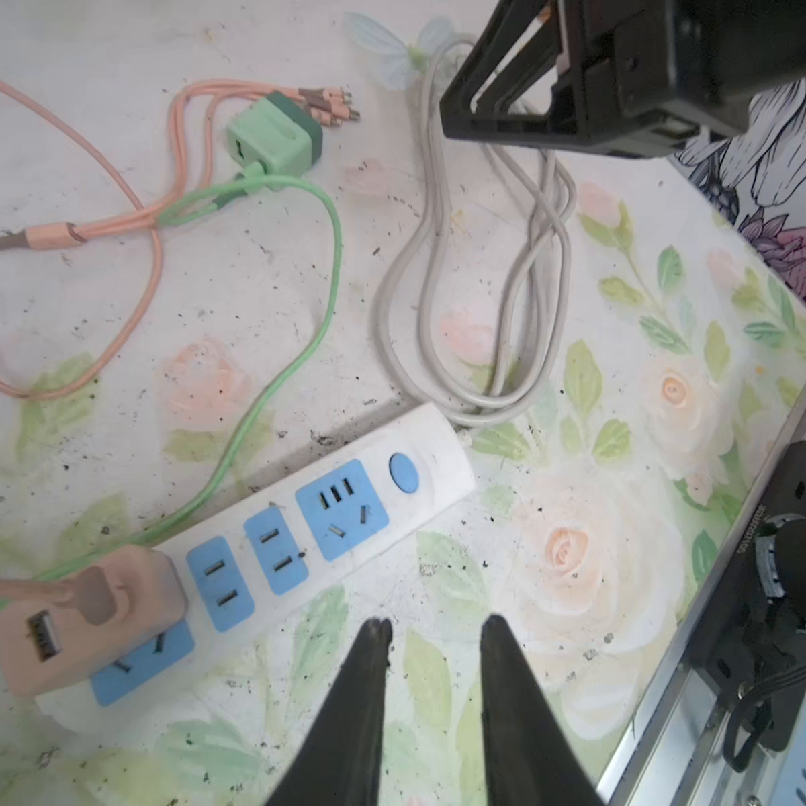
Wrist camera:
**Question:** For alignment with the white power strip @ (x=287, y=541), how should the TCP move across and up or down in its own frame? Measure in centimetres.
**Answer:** Left by 6.4 centimetres, down by 6.0 centimetres

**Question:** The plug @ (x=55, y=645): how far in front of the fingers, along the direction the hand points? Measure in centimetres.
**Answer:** Around 2.6 centimetres

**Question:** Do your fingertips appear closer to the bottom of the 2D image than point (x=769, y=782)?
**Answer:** No

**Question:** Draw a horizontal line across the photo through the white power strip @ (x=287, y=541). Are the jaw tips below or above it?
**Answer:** Below

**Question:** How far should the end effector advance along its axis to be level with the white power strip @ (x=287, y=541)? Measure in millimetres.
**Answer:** Around 91 millimetres

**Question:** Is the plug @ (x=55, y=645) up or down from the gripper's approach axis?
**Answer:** Down

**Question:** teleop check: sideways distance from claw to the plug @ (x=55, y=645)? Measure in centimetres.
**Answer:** Left by 10.9 centimetres

